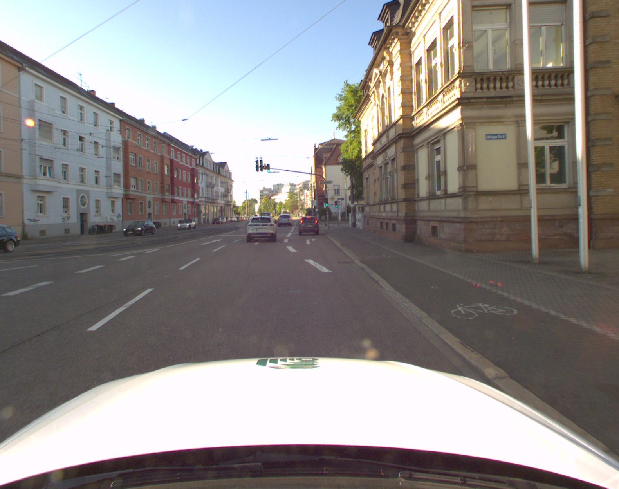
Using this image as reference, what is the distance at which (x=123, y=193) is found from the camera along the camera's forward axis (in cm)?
4879

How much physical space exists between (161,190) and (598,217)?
60812 millimetres

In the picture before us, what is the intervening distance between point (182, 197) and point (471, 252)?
68049mm

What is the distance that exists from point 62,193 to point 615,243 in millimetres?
41546

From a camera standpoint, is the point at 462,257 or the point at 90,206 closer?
the point at 462,257

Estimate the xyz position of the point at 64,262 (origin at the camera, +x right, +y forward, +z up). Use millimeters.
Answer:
(-8214, 12173, -593)

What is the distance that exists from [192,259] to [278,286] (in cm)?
595

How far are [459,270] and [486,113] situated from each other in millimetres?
6505

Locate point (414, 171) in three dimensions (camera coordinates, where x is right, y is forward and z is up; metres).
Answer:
(4.92, 18.21, 3.46)

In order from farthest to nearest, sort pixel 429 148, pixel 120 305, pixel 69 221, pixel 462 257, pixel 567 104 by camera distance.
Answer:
1. pixel 69 221
2. pixel 429 148
3. pixel 567 104
4. pixel 462 257
5. pixel 120 305

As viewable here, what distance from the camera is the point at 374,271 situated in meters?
9.81

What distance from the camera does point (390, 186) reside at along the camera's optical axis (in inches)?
829

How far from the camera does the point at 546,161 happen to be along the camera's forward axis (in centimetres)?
1315

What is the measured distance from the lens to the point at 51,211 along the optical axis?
34.3m

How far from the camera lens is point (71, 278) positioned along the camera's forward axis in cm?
903

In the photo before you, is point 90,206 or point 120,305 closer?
point 120,305

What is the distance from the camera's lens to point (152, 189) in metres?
58.2

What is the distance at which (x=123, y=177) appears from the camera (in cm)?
4848

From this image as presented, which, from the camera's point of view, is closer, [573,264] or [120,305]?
[120,305]

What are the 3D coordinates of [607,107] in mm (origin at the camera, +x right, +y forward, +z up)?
(9275, 12296, 4281)

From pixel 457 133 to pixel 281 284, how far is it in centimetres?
900

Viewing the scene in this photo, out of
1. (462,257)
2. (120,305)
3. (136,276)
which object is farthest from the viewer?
(462,257)

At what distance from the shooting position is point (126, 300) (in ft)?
21.6
